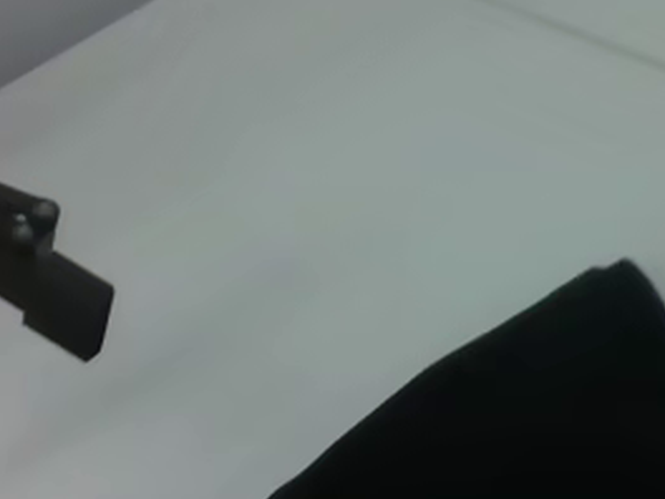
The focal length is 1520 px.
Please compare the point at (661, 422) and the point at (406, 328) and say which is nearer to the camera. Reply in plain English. The point at (661, 422) is nearer the lens.
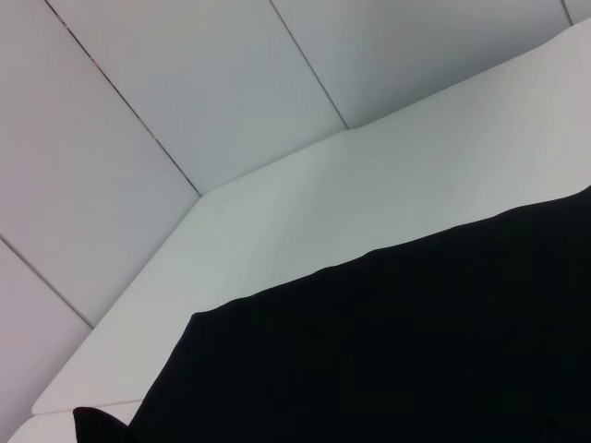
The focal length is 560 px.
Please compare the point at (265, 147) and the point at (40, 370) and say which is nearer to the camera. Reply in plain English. The point at (40, 370) is nearer the lens.
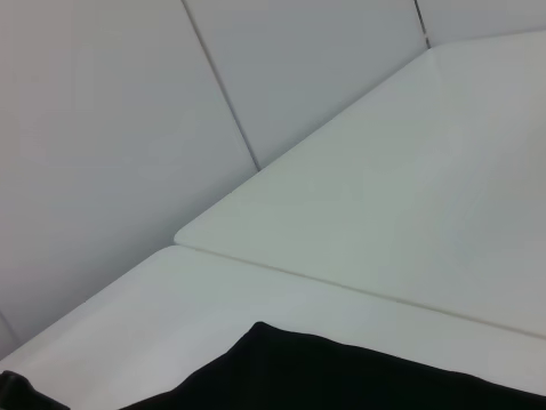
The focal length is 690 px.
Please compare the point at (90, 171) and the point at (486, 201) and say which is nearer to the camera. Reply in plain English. The point at (486, 201) is nearer the lens.
